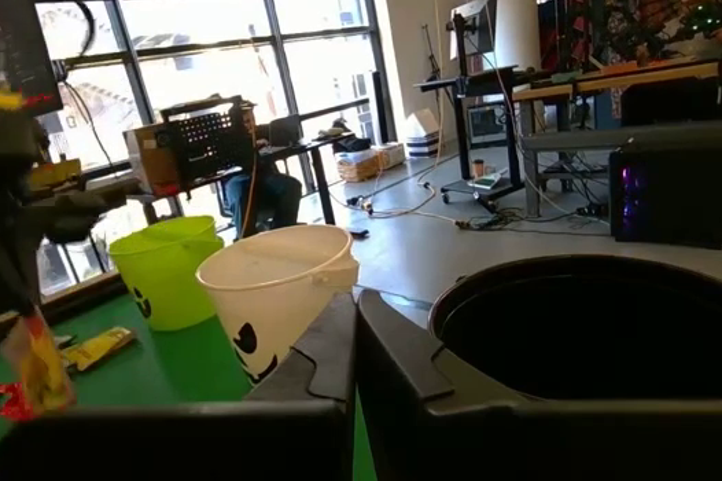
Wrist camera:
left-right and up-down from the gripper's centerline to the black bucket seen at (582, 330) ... 156mm to the right and 99mm down
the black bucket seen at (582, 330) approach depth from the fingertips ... 144mm
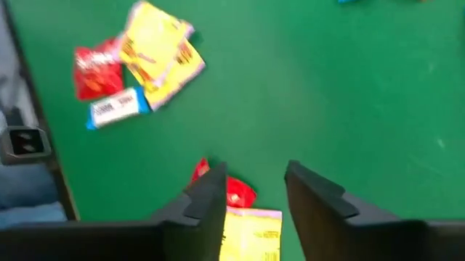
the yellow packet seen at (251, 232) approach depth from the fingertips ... 87mm
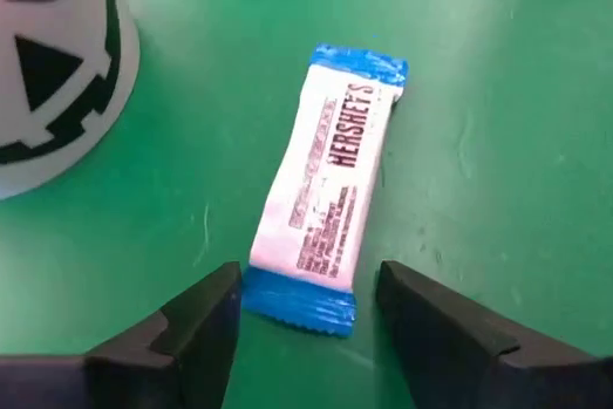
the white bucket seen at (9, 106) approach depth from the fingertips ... 11mm
